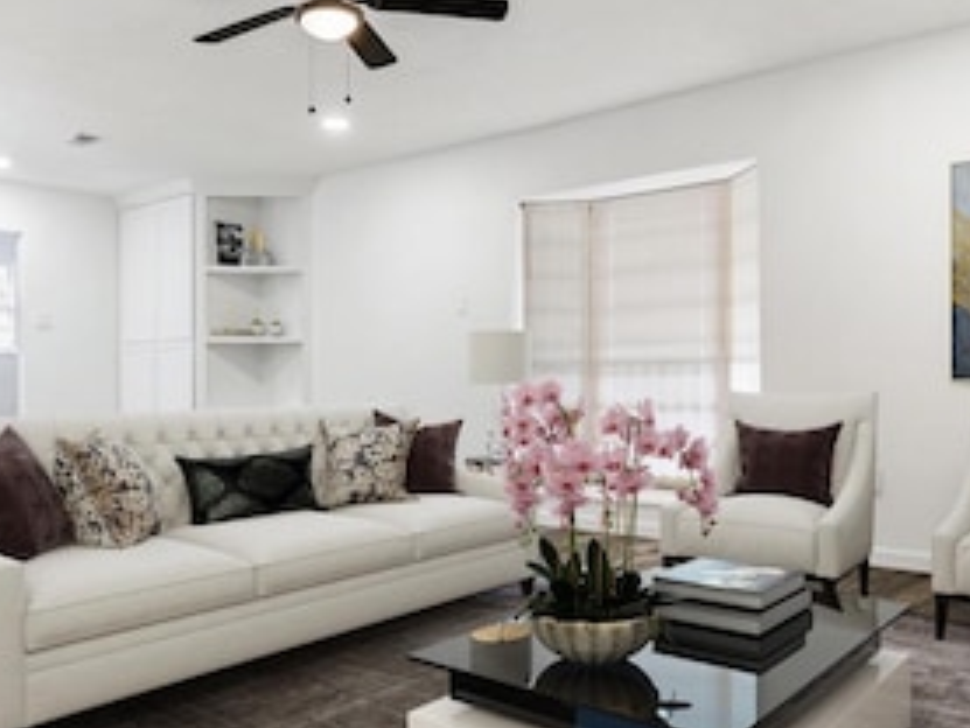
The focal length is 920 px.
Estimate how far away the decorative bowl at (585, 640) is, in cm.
207.4
